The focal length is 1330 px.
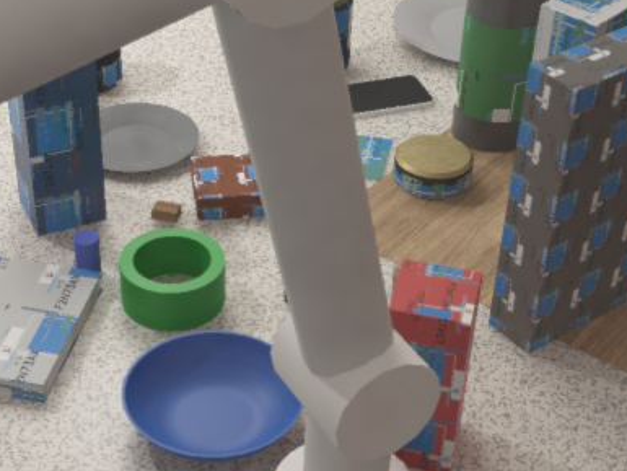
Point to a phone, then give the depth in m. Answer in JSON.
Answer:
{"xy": [388, 96], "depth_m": 1.611}

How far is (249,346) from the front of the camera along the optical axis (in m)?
1.208

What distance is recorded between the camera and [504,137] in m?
1.523

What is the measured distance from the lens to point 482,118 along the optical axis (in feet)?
4.954

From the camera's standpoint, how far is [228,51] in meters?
0.771

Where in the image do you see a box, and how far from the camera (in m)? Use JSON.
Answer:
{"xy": [443, 343], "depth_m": 1.046}

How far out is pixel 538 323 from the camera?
1239 mm

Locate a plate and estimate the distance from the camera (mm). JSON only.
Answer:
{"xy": [145, 136], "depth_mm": 1532}

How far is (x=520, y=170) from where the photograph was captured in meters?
1.177

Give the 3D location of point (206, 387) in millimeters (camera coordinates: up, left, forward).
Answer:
(-137, 97, 1198)

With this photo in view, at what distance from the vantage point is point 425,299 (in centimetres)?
105.2

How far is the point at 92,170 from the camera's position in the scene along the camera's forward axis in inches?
53.53
